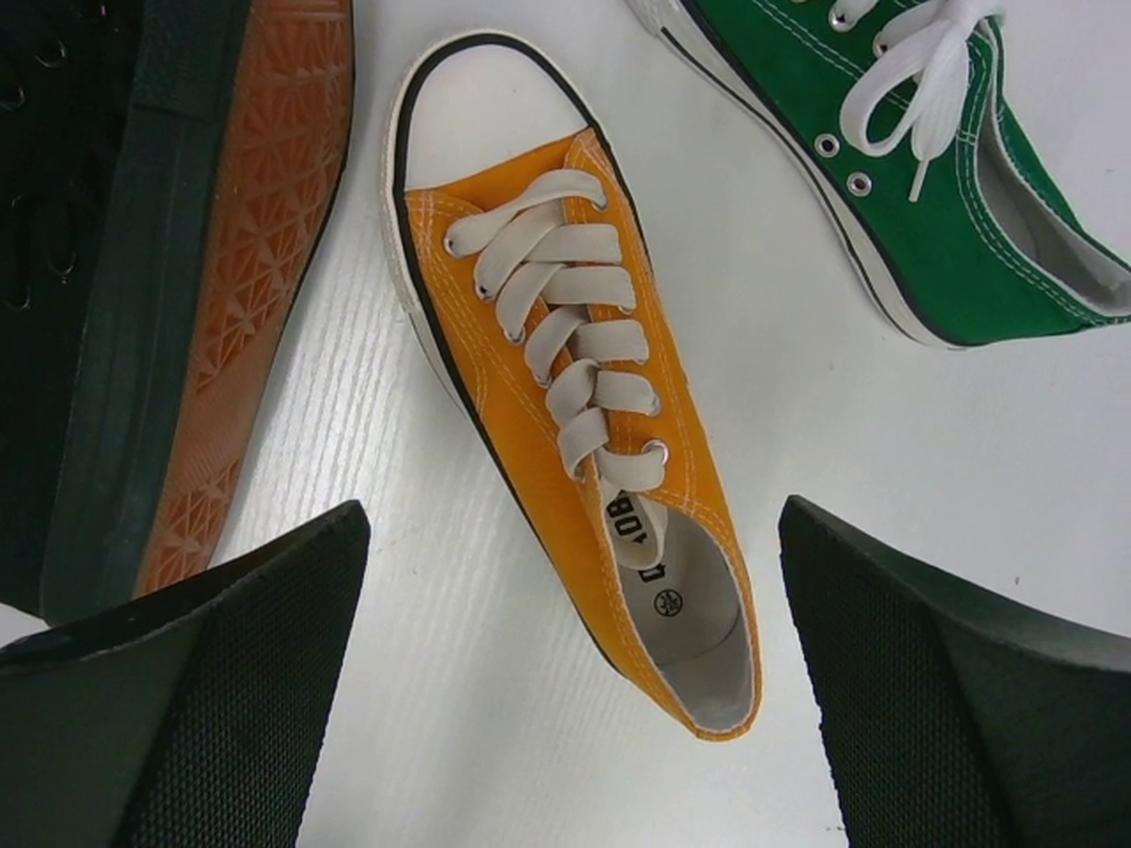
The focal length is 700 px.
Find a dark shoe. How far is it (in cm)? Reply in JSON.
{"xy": [174, 133], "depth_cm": 16.1}
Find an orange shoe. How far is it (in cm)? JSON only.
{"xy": [516, 242], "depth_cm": 21.6}
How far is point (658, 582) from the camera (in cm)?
26.9
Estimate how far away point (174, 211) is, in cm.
16.6
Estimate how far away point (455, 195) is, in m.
0.219
